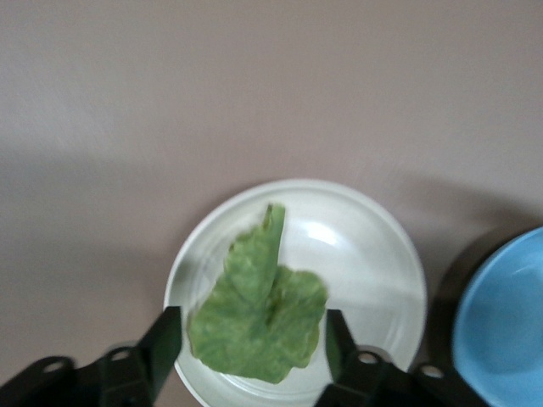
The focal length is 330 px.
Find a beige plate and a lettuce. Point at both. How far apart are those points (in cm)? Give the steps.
Beige plate: at (374, 253), depth ≈ 26.3 cm
Lettuce: at (259, 317), depth ≈ 25.2 cm
Gap in the image plane ≈ 10.3 cm
Depth gap = 26.3 - 25.2 = 1.1 cm
Total distance = √(gap in the image plane² + depth gap²) = √(10.3² + 1.1²) = 10.4 cm
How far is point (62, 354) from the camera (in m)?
0.255
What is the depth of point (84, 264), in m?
0.251
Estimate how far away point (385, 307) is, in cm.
26.8
